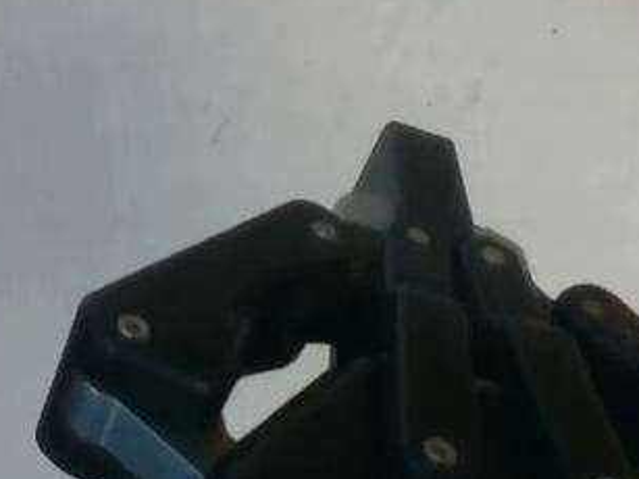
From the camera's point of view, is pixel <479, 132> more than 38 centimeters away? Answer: Yes
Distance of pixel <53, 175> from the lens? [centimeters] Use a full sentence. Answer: Pixel <53, 175> sits 51.5 centimeters from the camera.
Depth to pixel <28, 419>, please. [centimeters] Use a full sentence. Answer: Seen from the camera, pixel <28, 419> lies at a depth of 61.8 centimeters.
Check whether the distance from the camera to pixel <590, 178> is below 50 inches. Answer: Yes
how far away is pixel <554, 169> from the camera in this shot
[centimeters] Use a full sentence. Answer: The z-distance from the camera to pixel <554, 169> is 52.5 centimeters.
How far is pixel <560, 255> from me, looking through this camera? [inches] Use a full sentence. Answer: Pixel <560, 255> sits 21.9 inches from the camera.
